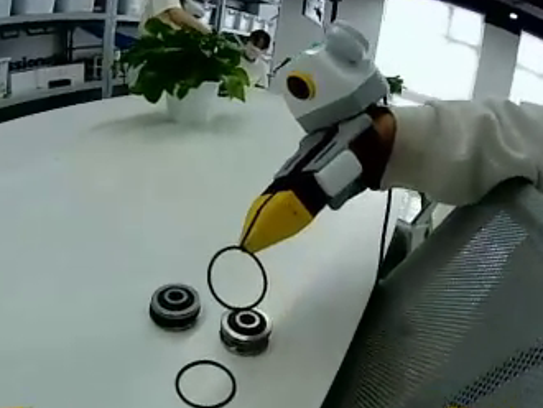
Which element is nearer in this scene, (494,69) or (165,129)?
(165,129)

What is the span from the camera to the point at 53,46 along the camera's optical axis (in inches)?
92.41

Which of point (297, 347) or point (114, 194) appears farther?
point (114, 194)

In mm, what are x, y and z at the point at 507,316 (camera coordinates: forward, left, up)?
(180, -156, -66)

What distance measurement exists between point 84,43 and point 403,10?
4.755m

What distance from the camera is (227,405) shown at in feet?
0.693

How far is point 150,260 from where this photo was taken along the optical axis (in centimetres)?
35.1

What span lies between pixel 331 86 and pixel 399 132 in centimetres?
7.8

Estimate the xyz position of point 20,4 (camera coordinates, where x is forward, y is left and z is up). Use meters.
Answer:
(1.506, 1.529, 1.368)

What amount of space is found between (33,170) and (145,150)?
9.38 inches

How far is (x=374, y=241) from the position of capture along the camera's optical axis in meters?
0.471

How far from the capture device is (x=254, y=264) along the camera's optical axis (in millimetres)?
376

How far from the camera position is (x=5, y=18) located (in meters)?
1.419

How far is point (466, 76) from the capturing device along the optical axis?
473.4cm

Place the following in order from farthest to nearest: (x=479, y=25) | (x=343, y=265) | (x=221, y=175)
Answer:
(x=479, y=25) → (x=221, y=175) → (x=343, y=265)

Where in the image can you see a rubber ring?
(211, 280)

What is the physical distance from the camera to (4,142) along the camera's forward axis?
2.286 feet

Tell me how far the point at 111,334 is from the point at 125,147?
544mm

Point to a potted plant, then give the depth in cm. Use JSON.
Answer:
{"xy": [183, 64], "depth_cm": 83.9}
